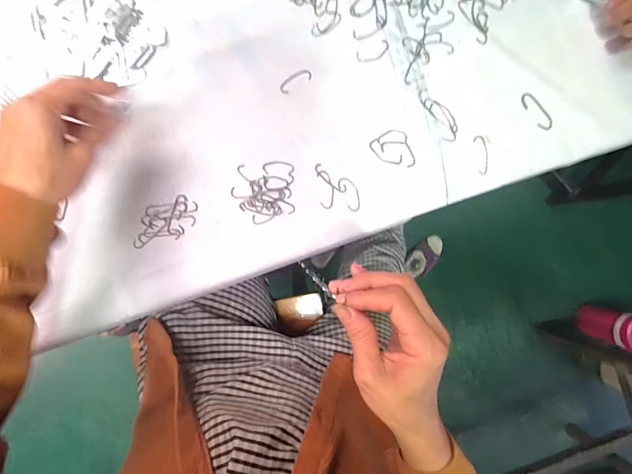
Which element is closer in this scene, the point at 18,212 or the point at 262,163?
the point at 18,212

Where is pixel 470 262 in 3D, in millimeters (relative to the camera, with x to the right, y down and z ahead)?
(533, 87, 1268)

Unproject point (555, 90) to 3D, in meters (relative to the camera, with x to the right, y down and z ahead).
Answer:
(0.272, -0.167, 0.418)

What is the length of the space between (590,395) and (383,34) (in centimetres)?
137.2

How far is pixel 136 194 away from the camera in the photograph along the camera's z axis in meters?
0.384

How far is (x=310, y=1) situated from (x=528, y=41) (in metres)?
0.251

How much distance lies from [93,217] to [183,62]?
0.187 meters

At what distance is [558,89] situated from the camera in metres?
0.418

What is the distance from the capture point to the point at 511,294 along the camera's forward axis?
1.267 m

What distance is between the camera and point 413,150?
1.339 feet

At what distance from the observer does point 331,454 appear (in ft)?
1.140

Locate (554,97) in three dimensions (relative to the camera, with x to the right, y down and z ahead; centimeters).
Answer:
(27.1, -15.9, 41.8)

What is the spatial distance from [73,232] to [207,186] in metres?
0.142

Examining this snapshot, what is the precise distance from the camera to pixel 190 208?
39.1cm

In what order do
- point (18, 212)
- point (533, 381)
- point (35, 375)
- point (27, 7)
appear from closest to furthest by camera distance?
point (18, 212)
point (27, 7)
point (35, 375)
point (533, 381)

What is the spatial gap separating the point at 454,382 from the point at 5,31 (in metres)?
1.414

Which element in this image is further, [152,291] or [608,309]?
[608,309]

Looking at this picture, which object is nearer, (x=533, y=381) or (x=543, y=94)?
(x=543, y=94)

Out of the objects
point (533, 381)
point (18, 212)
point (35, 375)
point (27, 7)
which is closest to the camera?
point (18, 212)

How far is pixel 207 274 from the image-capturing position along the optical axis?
0.395 meters

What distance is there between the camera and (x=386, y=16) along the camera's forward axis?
404 mm

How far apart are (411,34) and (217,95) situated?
0.224 m

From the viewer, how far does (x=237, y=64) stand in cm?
39.2
